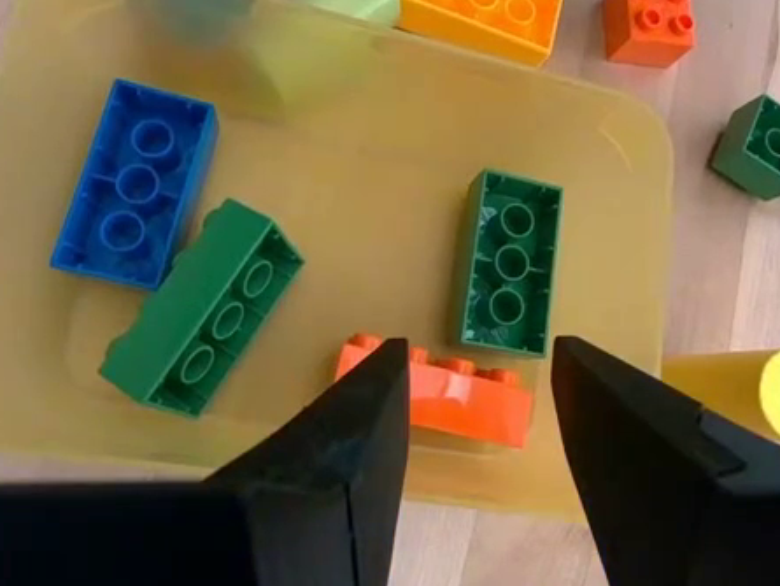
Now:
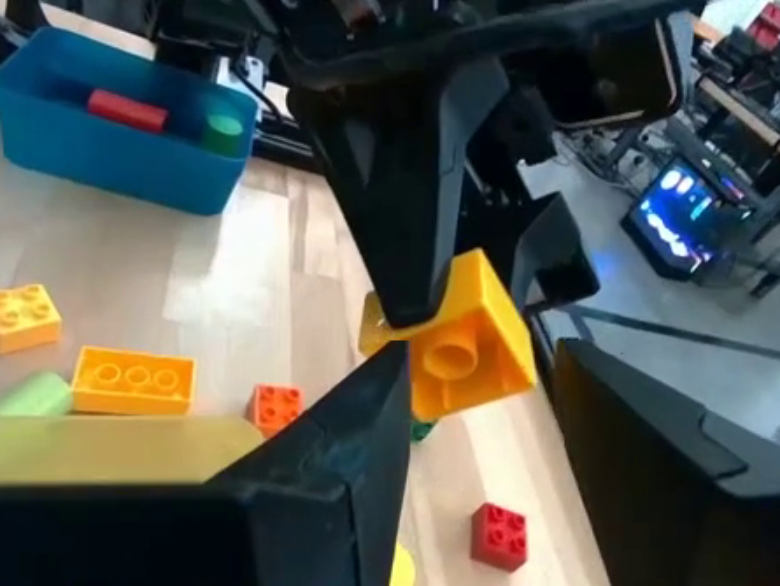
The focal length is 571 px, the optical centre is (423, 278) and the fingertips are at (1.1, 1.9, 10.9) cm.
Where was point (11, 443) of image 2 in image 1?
[326, 51]
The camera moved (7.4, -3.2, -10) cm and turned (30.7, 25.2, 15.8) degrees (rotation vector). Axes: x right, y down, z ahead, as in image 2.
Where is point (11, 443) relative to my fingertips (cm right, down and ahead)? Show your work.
Same point in image 1: (326, 51)
Lens distortion: small
Corrected for the turn = (326, 51) rotated by (-30.7, -25.2, -15.8) degrees = (11, 437)
Shift in y = 437 - 443 = -6 px, too small to triangulate
Estimated depth ≈ 25.7 cm
Right of the camera ≈ -18.8 cm
Down from the camera ≈ 7.5 cm
Offset = (right, down, depth) - fingertips = (-18.8, 7.5, 25.7) - (1.1, 1.9, 10.9) = (-19.9, 5.6, 14.8) cm
Would the fingertips close on that exact spot? no
